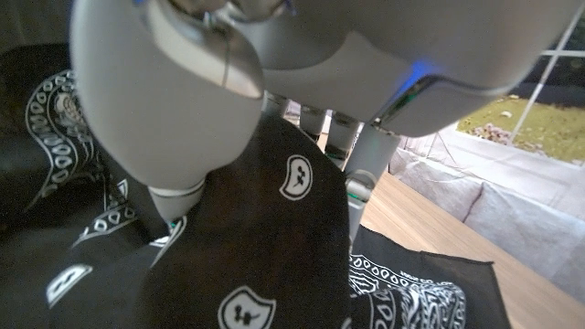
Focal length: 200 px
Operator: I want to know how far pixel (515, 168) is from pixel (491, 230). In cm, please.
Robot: about 12.2 centimetres
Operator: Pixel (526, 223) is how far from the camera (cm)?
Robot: about 37.3 centimetres
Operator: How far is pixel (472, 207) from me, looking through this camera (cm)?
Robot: about 43.7 centimetres
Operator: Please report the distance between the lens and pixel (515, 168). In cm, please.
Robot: about 38.3 centimetres
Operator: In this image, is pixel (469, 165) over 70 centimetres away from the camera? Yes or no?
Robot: no
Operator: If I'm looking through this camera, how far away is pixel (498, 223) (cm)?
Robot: about 40.2 centimetres
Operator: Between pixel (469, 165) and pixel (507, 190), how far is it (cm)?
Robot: about 7.1 centimetres
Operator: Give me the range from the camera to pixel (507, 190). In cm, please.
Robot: about 39.1 centimetres
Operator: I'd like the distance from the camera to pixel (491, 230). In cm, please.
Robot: about 41.1 centimetres
